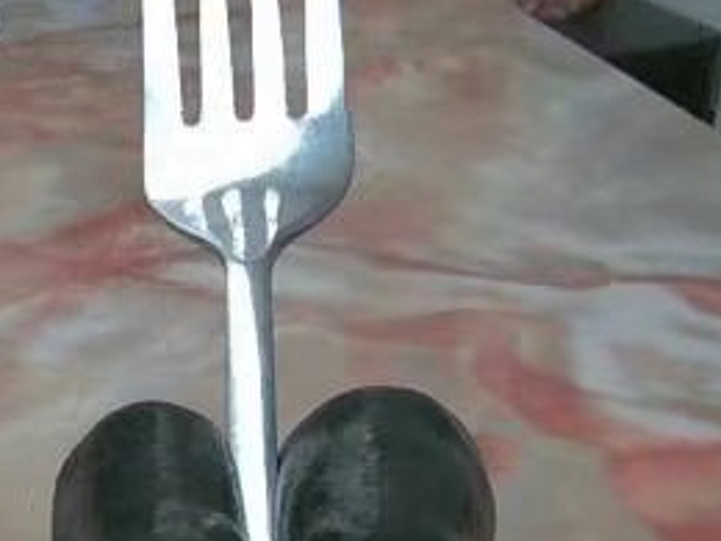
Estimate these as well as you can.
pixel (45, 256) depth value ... 41.4 centimeters
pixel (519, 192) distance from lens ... 45.7 centimeters
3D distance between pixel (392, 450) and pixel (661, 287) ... 31.0 centimeters
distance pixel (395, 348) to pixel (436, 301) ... 3.4 centimeters
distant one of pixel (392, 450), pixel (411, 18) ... Pixel (411, 18)
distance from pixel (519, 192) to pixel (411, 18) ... 26.1 centimeters
